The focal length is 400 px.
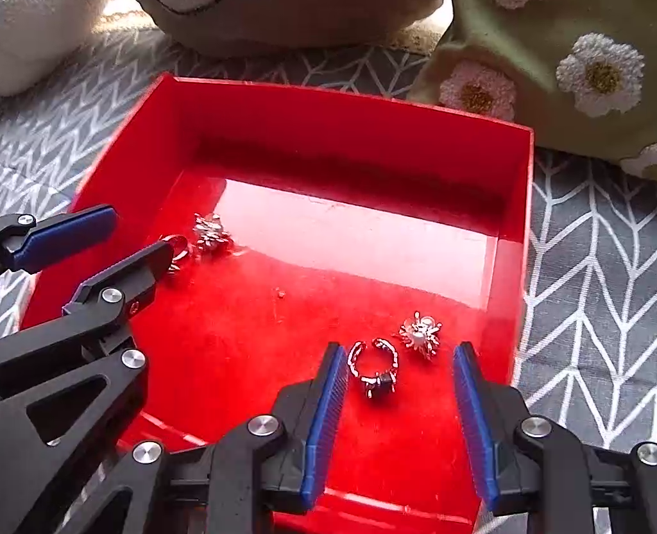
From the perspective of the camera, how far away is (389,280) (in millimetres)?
191

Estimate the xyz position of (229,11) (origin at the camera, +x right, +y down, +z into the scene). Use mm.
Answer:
(-79, -178, 233)

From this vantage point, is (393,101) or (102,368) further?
(393,101)

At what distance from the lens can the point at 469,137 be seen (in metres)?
0.17

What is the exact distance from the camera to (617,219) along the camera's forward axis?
0.18 meters

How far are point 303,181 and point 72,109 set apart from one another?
27.3cm

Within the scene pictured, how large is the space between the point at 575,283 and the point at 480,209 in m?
0.07

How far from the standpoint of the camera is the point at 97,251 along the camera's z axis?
0.19 m

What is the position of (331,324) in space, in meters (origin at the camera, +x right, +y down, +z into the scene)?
(0.001, 0.027, 0.186)

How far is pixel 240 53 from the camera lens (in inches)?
10.84

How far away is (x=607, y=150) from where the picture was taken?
175 mm

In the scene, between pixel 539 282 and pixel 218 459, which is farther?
pixel 539 282

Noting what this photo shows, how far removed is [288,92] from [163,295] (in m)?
0.13

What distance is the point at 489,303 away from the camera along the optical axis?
17.5 centimetres

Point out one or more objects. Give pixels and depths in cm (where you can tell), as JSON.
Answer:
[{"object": "pearl charm", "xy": [419, 334], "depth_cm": 16.7}, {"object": "dark-stone ring", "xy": [375, 369]}]

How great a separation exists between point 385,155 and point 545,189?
0.09 metres

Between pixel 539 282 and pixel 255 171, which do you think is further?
pixel 255 171

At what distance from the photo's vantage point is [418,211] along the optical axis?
0.20m
